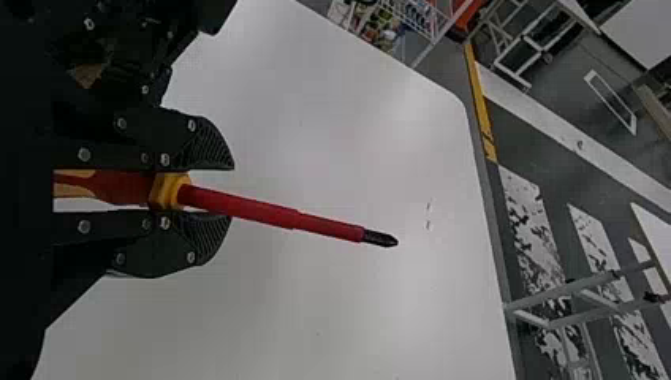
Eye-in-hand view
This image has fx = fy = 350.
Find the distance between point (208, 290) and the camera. About 0.338 m.
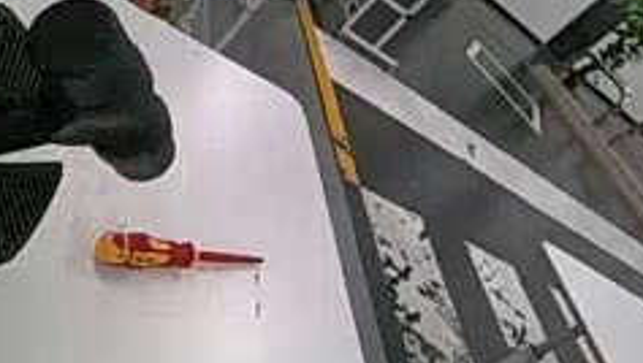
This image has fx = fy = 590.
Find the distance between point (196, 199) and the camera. About 0.624 m.
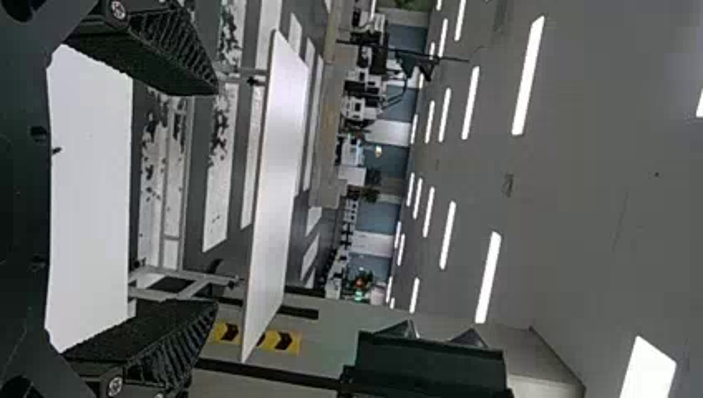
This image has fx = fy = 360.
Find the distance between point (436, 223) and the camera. About 7.305 m.
